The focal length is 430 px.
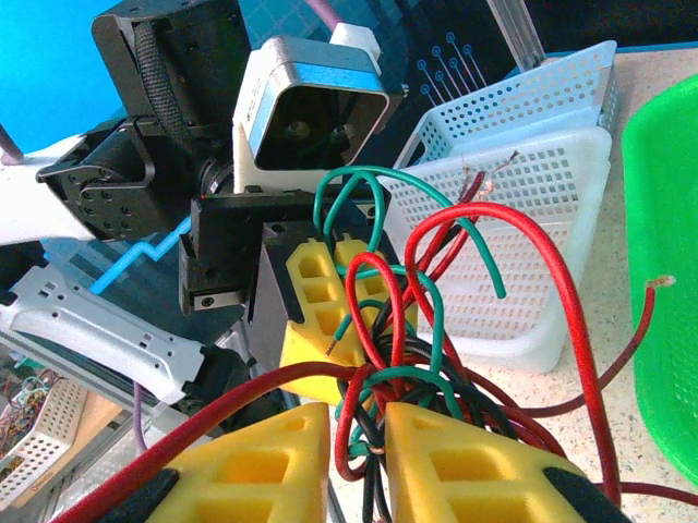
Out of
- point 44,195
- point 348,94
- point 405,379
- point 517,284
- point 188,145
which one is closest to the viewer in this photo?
point 405,379

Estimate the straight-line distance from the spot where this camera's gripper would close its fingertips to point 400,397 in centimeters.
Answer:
2.7

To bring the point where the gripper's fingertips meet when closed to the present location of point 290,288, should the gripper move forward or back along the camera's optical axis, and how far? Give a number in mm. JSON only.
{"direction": "forward", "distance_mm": 60}

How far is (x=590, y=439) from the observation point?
334mm

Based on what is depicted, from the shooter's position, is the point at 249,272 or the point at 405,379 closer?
the point at 405,379

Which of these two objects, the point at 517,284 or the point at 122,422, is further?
the point at 122,422

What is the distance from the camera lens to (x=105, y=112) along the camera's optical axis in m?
0.639

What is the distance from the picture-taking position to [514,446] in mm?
70

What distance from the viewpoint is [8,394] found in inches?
39.92

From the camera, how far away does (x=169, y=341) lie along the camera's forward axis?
1.564 feet

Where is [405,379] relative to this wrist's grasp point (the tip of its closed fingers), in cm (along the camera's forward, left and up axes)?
(2.6, -1.4, 0.3)

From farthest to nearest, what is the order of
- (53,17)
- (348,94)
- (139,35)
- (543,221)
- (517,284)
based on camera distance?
1. (53,17)
2. (543,221)
3. (517,284)
4. (139,35)
5. (348,94)

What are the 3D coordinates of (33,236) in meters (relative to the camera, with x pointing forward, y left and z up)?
(0.305, 0.229, 0.021)

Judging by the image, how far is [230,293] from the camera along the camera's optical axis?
19.9 centimetres

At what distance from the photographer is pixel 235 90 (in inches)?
8.45

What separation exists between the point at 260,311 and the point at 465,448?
0.379 feet

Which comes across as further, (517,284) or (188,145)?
(517,284)

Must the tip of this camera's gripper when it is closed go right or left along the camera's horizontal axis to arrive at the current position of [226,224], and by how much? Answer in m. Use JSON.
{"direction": "left", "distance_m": 0.051}

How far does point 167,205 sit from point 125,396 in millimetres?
671

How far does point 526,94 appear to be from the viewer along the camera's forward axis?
0.632 metres

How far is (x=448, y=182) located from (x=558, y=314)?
0.288 metres

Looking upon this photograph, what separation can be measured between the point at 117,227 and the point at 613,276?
43.0 cm

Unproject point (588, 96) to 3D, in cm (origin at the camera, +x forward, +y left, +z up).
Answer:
(59.0, -33.2, 23.7)

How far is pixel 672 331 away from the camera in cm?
27.3

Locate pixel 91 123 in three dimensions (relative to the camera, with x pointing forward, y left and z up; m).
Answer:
(0.640, 0.393, 0.216)

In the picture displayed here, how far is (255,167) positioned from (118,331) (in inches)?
14.19

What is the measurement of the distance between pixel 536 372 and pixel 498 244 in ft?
0.627
